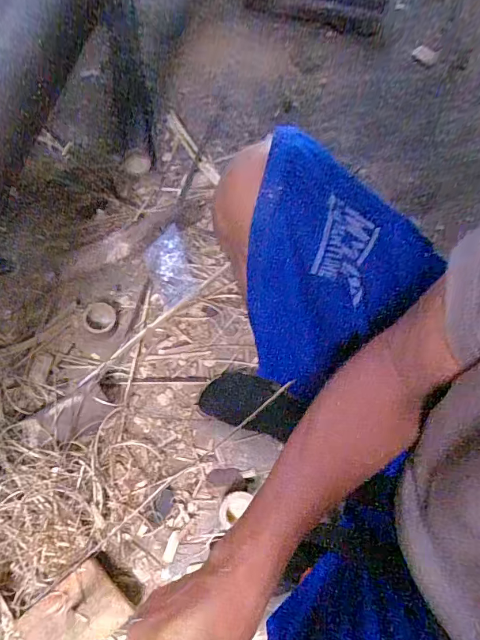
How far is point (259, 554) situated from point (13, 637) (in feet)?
1.739

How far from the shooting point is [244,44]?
0.965 metres

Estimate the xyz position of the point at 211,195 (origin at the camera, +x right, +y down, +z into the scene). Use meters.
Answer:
(-0.072, -0.232, 0.882)

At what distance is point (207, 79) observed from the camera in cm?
98.3

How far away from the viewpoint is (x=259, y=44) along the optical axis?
99.3 cm

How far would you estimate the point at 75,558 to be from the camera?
55.9cm

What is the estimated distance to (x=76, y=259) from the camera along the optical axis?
0.776 meters

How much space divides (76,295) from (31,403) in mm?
224

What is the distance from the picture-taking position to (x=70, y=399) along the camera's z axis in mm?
631

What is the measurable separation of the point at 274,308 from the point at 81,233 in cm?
47.5

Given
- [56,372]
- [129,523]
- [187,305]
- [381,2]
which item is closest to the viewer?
[129,523]

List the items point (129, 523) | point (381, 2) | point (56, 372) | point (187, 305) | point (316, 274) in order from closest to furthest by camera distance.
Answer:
point (316, 274), point (129, 523), point (56, 372), point (187, 305), point (381, 2)

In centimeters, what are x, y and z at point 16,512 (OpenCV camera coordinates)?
(-35.8, 30.6, 54.6)

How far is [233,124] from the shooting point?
3.153 feet

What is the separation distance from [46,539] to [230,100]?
3.040 ft

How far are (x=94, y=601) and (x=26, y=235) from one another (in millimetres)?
691

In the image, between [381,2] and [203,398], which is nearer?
[203,398]

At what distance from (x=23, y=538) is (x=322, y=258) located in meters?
0.597

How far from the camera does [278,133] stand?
1.339 ft

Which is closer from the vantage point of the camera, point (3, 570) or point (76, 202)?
point (3, 570)

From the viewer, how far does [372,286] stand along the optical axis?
1.656 ft

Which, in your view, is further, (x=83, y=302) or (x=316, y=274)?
(x=83, y=302)

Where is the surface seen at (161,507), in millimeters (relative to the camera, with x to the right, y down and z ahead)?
(-134, 320, 627)
